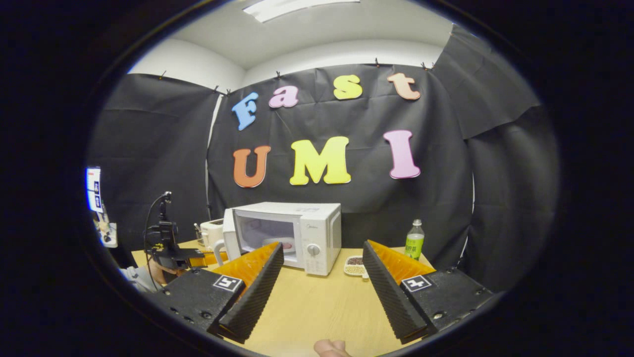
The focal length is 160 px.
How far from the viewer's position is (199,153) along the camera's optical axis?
0.96 metres

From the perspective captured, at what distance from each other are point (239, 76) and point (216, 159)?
106.2 cm

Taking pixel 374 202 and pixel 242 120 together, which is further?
pixel 242 120

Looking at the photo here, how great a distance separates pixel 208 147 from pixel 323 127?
90.2 centimetres

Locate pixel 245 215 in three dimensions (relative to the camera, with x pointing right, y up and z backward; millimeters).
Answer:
(-283, -149, -559)

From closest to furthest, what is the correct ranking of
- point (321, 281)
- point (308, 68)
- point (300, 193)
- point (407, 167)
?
point (321, 281) < point (407, 167) < point (300, 193) < point (308, 68)

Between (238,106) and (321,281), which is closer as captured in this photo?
(321,281)

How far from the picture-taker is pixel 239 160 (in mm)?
1004

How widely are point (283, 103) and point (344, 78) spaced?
48.0 cm

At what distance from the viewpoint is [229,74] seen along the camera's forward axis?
104.2cm

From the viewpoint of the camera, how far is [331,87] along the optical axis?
2.947ft

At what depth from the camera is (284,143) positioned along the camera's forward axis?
3.161ft

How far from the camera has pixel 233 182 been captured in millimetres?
1003

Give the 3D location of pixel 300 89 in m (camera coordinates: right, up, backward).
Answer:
(-0.128, 0.753, -0.958)

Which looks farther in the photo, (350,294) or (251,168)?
(251,168)

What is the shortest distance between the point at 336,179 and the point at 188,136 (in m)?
1.25

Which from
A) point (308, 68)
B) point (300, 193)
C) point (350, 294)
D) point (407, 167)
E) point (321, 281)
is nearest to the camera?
point (350, 294)

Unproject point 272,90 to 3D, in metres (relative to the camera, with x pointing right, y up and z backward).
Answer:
(-0.360, 0.805, -1.014)

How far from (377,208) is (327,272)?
0.45m

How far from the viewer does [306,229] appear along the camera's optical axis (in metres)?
0.46

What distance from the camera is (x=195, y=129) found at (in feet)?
3.13

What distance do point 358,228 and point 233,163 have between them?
95.3 centimetres

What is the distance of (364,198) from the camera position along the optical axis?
0.79m
